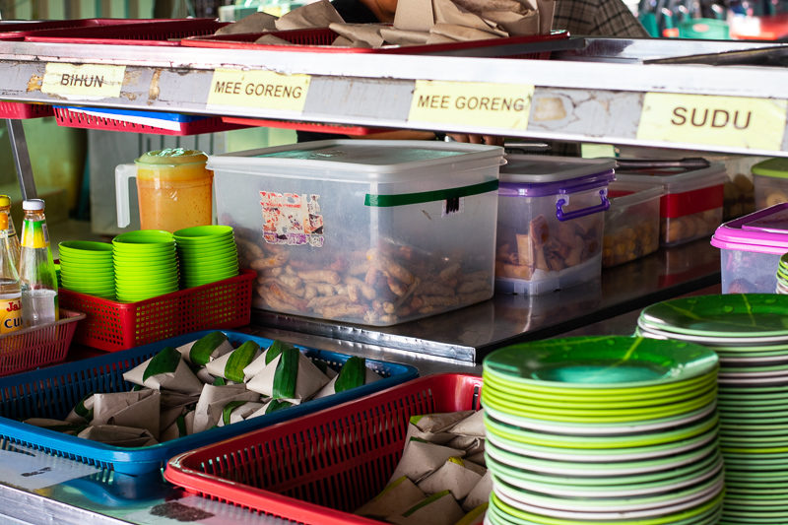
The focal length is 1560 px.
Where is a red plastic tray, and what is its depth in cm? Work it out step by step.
Location: (326, 36)
Endpoints: (181, 42), (565, 39)
Size in pixels = sqrt((565 - 181)^2 + (42 - 39)^2) = 384 px
Real size: about 50.4 cm
Distance from the camera = focal length * real size / size in pixels = 1560 * 50.4 / 384 = 204.8 cm
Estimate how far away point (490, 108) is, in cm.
177.3
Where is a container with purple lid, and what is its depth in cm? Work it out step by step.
Location: (550, 222)
Endpoints: (528, 294), (570, 158)
Size in pixels = sqrt((570 - 528)^2 + (294 - 158)^2) = 142 px
Real size: about 24.0 cm
Distance from the camera = focal length * real size / size in pixels = 1560 * 24.0 / 142 = 263.7 cm
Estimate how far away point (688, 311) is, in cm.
176.4
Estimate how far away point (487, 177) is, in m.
2.537
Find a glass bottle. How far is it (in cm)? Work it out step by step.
Location: (36, 268)
Endpoints: (32, 199), (39, 324)
Size in pixels = sqrt((39 - 32)^2 + (324 - 199)^2) = 125 px
Real size: about 18.9 cm
Distance from the camera = focal length * real size / size in pixels = 1560 * 18.9 / 125 = 235.9 cm
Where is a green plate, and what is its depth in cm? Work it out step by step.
Location: (601, 440)
Endpoints: (489, 432), (715, 430)
Size in pixels = sqrt((715 - 489)^2 + (432 - 430)^2) = 226 px
Real size: about 23.0 cm
Distance from the camera = focal length * real size / size in pixels = 1560 * 23.0 / 226 = 158.8 cm
